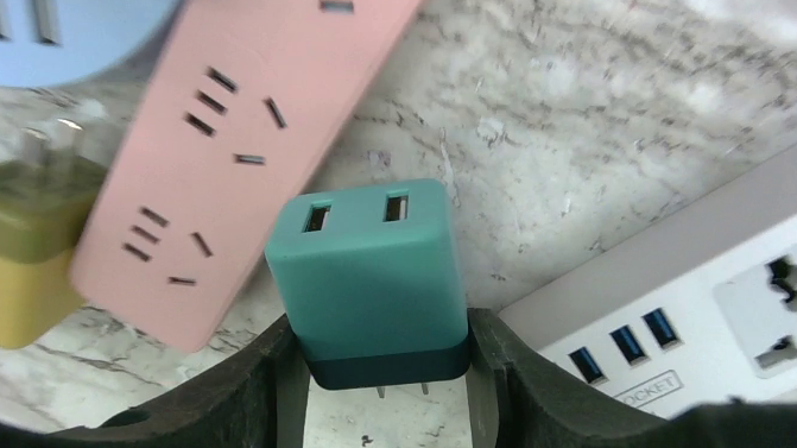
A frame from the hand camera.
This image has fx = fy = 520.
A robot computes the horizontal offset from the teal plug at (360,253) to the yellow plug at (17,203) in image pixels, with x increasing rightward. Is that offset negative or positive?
Negative.
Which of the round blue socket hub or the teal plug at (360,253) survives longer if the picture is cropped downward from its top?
The teal plug.
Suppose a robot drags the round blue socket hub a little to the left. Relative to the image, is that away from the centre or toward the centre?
Away from the centre.
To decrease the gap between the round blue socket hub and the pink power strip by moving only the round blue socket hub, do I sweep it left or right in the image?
Right.
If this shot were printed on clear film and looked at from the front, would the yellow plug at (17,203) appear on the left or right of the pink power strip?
Left.
